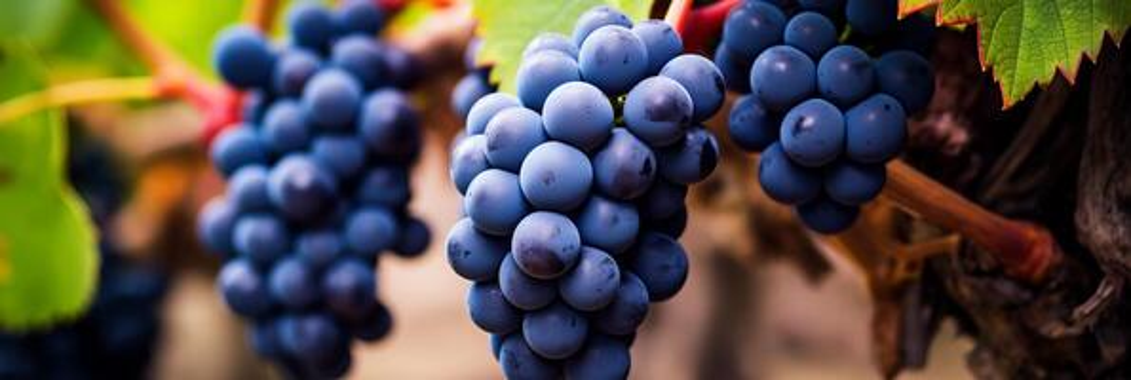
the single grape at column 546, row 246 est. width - 14 mm
